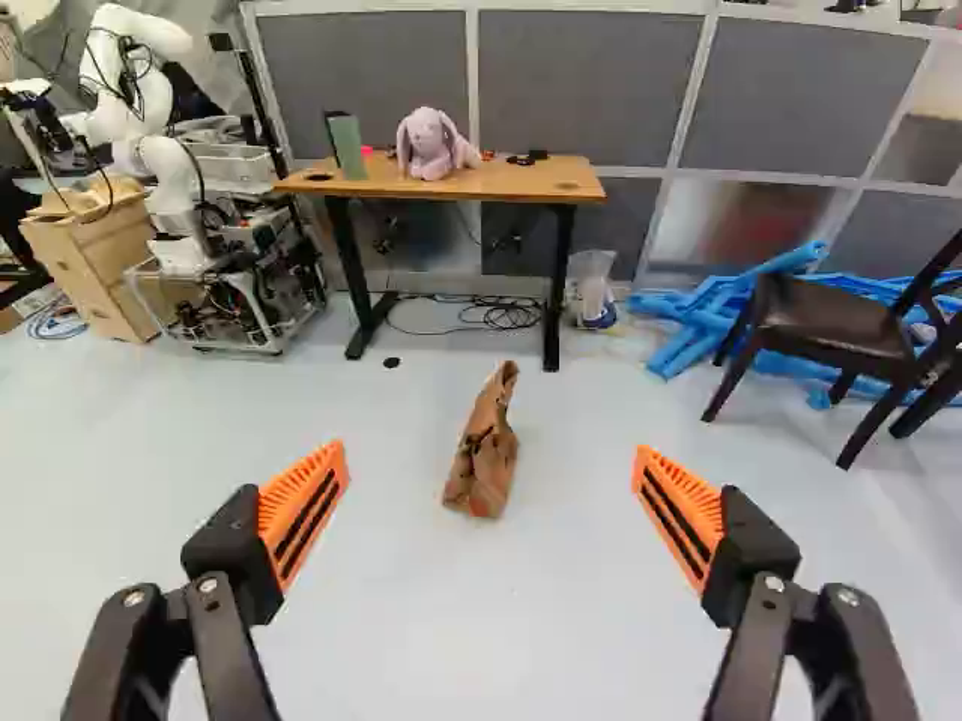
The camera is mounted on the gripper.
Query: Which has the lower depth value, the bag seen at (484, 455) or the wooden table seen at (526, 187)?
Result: bag
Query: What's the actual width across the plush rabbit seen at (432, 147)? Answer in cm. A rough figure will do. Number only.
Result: 21
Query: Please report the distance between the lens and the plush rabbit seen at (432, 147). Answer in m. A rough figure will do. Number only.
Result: 1.15
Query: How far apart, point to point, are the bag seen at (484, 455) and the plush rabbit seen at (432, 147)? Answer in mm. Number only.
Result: 976
